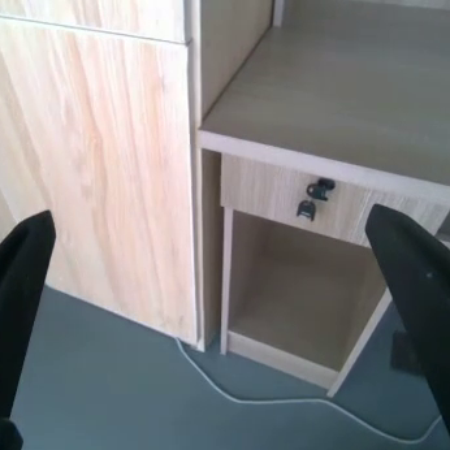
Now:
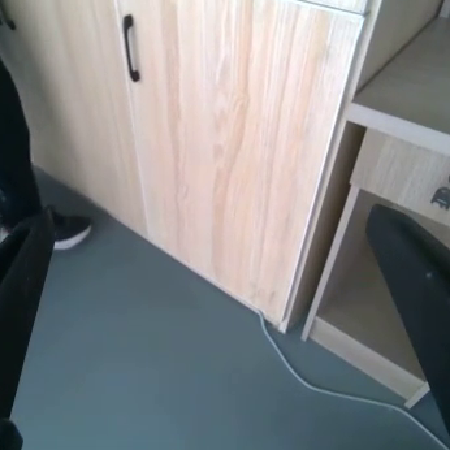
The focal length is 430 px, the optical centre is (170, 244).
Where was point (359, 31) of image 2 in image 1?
[187, 60]
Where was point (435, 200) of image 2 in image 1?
[300, 213]
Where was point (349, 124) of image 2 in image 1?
[203, 150]
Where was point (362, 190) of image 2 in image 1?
[235, 211]
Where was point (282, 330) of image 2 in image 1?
[201, 349]
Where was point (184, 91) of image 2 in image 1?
[35, 136]
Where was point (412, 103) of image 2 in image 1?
[258, 121]
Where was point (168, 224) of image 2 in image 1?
[61, 268]
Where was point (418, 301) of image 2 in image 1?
on the gripper
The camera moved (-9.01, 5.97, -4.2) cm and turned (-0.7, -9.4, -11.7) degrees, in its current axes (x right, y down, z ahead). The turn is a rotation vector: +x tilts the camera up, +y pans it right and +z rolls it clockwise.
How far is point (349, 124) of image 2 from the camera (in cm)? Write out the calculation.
Same point in image 1: (203, 150)
Lens distortion: small
Without the rotation = (203, 150) rotated by (0.7, 9.4, 11.7) degrees = (295, 158)
Shift in x = 295 - 349 = -54 px
Pixels from centre = 295 - 170 = 125 px
Depth = (focal length × move right - pixels from centre × move ahead) / shift = (430 × (-9.01) - 125 × (-4.2)) / (-54) = (-3874.3 - (-525)) / (-54) = -3349.3 / (-54) = 62.0 cm
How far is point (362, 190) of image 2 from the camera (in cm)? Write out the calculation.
Same point in image 1: (235, 211)
Lens distortion: small
Without the rotation = (235, 211) rotated by (0.7, 9.4, 11.7) degrees = (316, 226)
Shift in x = 316 - 362 = -46 px
Pixels from centre = 316 - 170 = 146 px
Depth = (focal length × move right - pixels from centre × move ahead) / shift = (430 × (-9.01) - 146 × (-4.2)) / (-46) = (-3874.3 - (-613.2)) / (-46) = -3261.1 / (-46) = 70.9 cm
